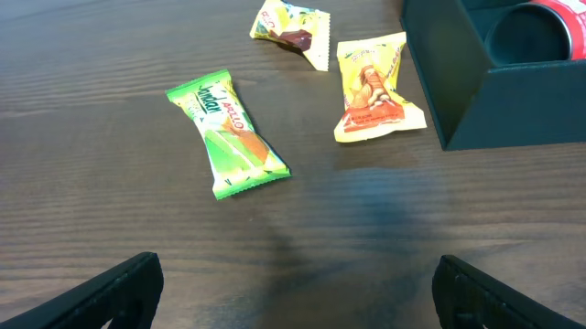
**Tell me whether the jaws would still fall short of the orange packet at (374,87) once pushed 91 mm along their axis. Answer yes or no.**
yes

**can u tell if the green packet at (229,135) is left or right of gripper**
left

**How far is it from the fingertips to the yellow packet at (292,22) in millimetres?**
263 mm

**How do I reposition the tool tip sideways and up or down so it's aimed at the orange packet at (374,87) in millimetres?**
right by 61 mm, up by 26 mm

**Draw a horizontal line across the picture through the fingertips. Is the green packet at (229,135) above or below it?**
above

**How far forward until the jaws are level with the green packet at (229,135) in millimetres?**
139 mm

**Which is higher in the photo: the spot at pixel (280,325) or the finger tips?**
the finger tips

